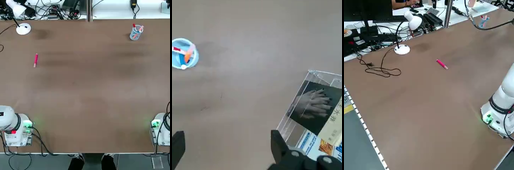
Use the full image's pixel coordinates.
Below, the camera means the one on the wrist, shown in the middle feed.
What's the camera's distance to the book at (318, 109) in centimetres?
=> 48.4cm.
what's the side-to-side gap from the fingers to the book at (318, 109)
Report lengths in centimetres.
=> Right by 27.8cm.
